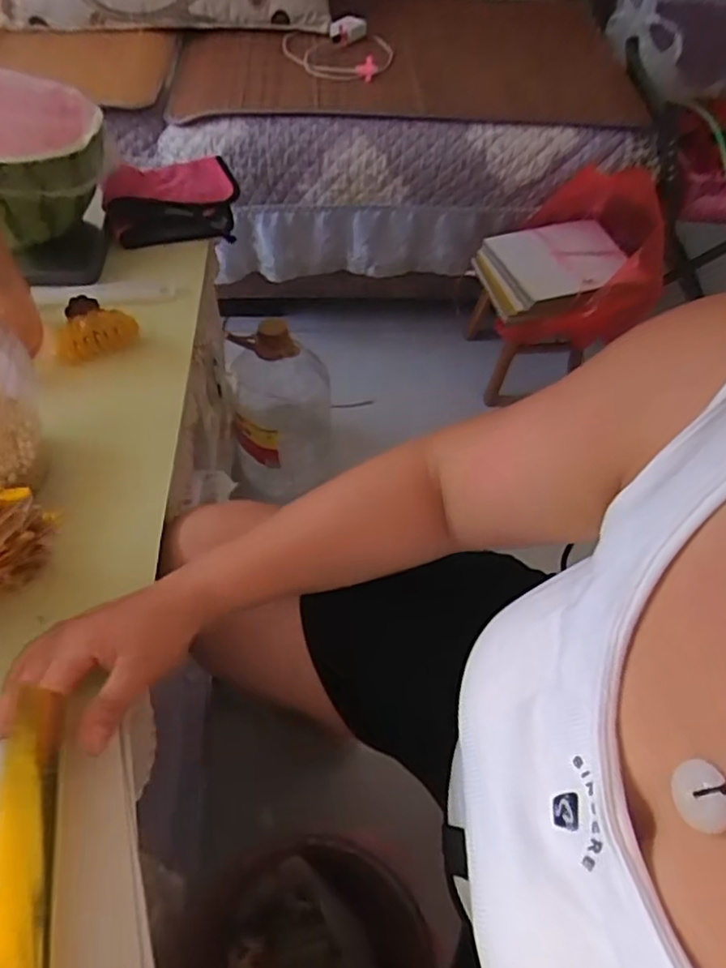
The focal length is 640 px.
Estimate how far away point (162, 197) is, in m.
0.824
